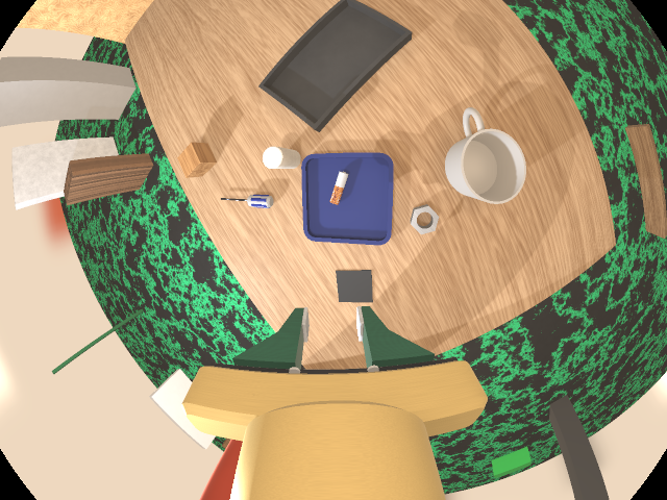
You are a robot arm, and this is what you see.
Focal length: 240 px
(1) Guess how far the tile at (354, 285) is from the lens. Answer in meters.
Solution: About 0.412 meters.
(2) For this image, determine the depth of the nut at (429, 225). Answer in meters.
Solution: About 0.340 meters.
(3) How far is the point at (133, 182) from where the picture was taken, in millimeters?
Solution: About 1429 millimeters.
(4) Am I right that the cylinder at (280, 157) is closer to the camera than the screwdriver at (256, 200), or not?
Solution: Yes.
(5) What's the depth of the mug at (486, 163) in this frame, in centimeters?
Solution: About 29.7 centimeters.
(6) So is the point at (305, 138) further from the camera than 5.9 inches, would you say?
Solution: Yes.
